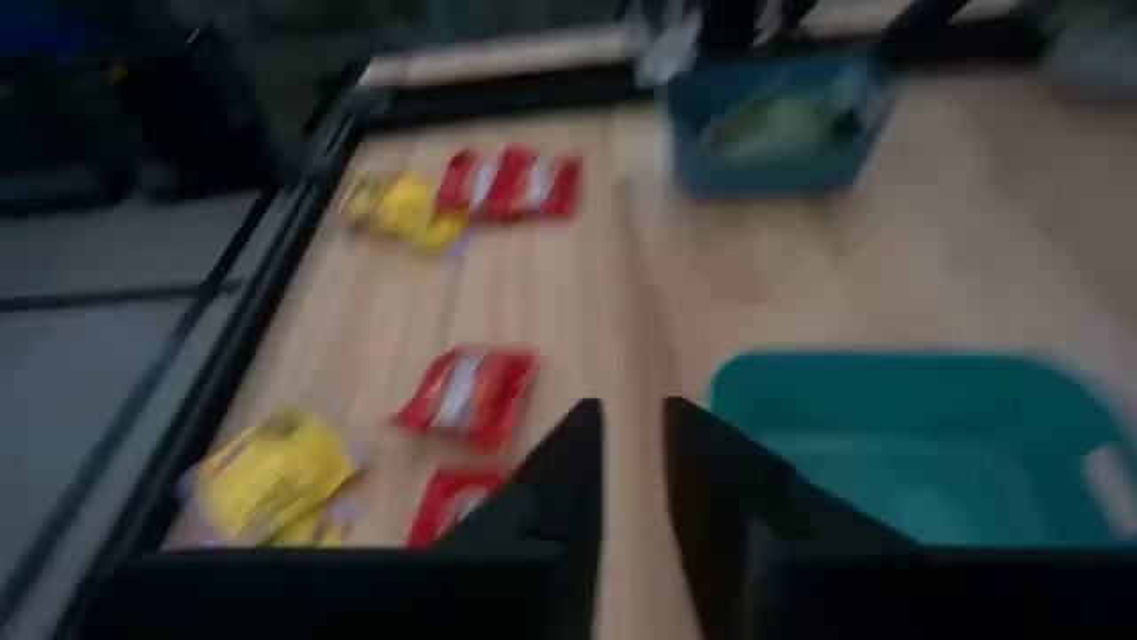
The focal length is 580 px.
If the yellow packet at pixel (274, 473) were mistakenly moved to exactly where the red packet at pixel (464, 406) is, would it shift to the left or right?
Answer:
right
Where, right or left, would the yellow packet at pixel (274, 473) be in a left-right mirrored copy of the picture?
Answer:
right
